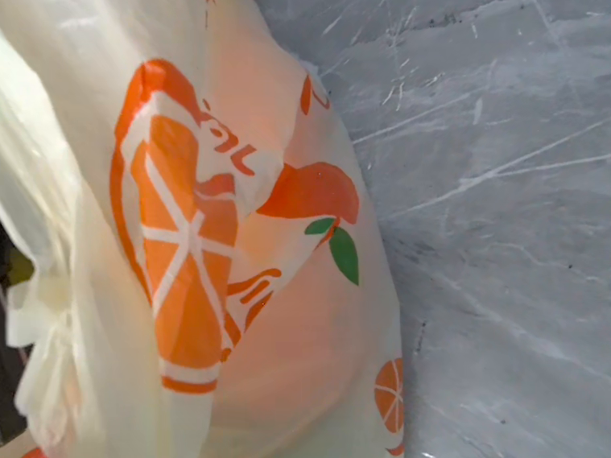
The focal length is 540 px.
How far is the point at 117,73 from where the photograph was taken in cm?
9.6

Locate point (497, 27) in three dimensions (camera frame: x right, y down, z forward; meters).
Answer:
(0.081, -0.082, 0.262)

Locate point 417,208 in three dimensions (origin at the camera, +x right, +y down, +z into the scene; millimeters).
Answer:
(46, -8, 252)

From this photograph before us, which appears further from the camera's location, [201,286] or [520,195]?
[520,195]

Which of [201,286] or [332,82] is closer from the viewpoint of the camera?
[201,286]

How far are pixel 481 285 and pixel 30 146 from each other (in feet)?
0.630

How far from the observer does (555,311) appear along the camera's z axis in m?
0.226

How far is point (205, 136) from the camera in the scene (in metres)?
0.103

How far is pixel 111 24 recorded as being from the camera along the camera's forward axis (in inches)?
3.82

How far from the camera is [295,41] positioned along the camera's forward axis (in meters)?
0.294

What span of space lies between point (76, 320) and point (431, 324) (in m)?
0.179

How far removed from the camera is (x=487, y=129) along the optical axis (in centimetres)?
25.2

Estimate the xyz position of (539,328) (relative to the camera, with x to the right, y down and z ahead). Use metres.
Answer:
(0.086, 0.036, 0.226)

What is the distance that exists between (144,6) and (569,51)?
8.00 inches

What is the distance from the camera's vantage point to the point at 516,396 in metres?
0.222

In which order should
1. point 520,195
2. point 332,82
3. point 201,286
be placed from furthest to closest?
point 332,82 > point 520,195 > point 201,286

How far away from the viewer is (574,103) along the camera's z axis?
24.5 centimetres

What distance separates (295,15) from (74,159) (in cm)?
23.4

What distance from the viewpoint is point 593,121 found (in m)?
0.240

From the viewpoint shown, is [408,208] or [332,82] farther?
[332,82]

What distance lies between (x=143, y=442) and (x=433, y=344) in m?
0.167

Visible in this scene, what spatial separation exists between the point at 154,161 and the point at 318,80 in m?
0.201

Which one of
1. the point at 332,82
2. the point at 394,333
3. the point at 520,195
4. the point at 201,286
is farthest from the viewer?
the point at 332,82
